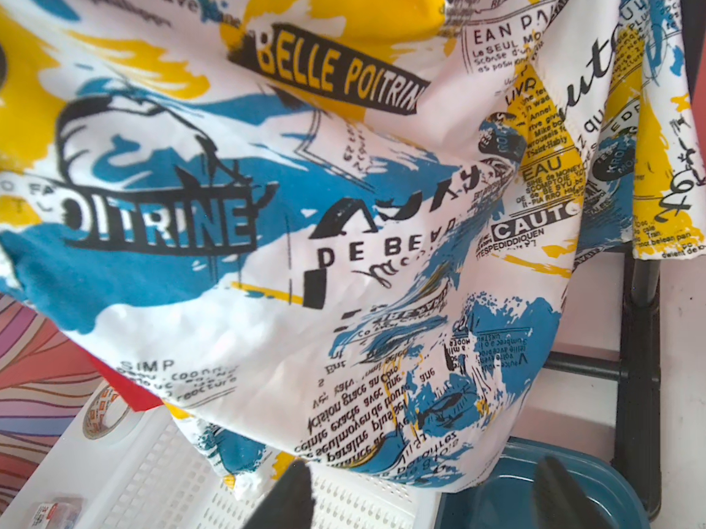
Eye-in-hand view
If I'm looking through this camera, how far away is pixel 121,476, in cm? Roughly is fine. 51 cm
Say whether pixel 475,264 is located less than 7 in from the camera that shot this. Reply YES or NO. NO
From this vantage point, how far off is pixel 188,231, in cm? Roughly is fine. 14 cm
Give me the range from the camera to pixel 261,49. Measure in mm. 130 mm
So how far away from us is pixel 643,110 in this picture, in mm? 219 mm
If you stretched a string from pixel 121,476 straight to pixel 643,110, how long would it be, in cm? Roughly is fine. 59 cm
